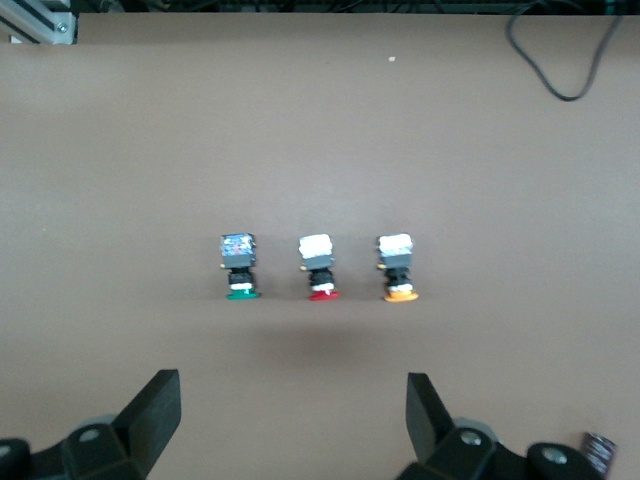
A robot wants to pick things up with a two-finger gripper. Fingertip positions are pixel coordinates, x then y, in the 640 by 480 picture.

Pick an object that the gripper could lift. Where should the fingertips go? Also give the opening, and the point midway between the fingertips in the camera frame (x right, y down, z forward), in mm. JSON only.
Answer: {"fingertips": [[294, 270], [340, 264]], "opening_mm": 57, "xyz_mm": [-6, 31, 478]}

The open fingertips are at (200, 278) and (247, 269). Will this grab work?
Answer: No

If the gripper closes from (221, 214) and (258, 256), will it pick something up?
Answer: No

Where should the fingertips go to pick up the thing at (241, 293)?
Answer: [[217, 268], [265, 262]]

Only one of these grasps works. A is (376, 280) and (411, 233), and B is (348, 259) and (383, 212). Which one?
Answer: A

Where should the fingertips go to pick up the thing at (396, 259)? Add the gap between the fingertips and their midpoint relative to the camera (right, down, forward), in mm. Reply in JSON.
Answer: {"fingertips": [[363, 253], [423, 279]], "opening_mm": 81, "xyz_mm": [87, 31, 477]}

